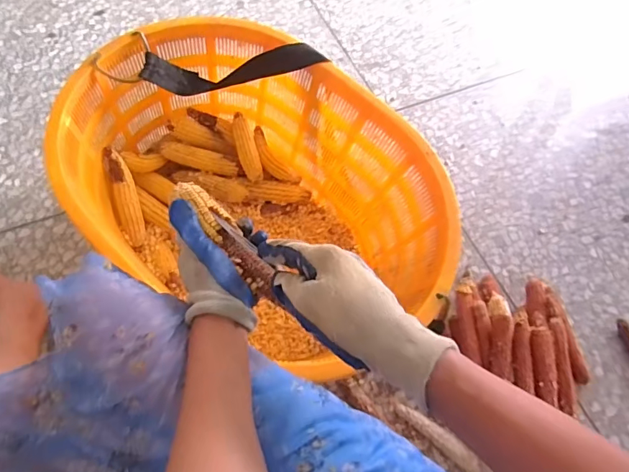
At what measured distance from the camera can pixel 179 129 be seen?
89.2cm

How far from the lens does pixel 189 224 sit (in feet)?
1.486

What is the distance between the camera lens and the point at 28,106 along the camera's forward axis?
3.370ft

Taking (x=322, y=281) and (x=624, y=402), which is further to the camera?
(x=624, y=402)

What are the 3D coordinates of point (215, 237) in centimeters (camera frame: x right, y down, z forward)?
(-10.1, 0.1, 46.1)

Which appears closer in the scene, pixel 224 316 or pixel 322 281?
pixel 322 281

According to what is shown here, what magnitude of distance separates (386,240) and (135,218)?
1.515 feet

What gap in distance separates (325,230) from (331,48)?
0.573 m

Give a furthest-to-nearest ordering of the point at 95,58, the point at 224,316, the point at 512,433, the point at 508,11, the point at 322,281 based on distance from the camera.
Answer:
the point at 508,11, the point at 95,58, the point at 224,316, the point at 322,281, the point at 512,433

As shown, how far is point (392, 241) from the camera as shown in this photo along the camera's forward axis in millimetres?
842

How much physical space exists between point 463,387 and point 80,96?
2.219 feet

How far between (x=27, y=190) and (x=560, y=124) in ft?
4.312

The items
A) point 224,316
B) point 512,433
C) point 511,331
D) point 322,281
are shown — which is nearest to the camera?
point 512,433

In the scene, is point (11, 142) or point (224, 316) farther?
point (11, 142)

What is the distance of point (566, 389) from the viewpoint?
92.4 centimetres

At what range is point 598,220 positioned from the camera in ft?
3.804

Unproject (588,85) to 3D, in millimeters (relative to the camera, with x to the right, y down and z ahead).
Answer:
(746, -419, 1356)

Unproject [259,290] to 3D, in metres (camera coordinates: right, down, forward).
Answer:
(-0.055, 0.052, 0.451)

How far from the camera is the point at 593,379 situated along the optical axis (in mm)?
996

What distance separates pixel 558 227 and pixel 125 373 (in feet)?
3.395

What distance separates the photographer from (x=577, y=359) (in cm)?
96.3

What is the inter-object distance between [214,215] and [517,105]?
3.470ft

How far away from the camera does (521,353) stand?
87.9 cm
